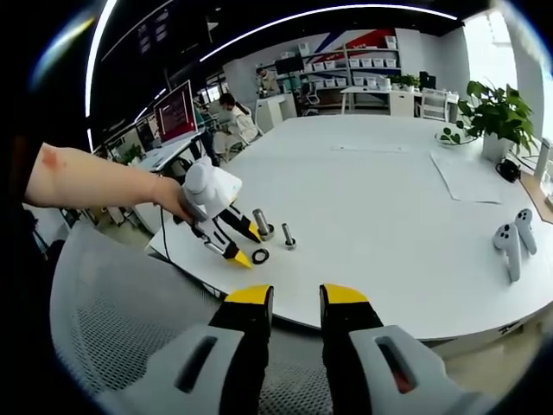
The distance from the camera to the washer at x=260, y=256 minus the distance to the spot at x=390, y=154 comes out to -7.9 in.
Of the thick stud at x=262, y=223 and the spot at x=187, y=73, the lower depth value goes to the thick stud at x=262, y=223.
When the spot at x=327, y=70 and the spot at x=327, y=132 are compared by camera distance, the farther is the spot at x=327, y=70.
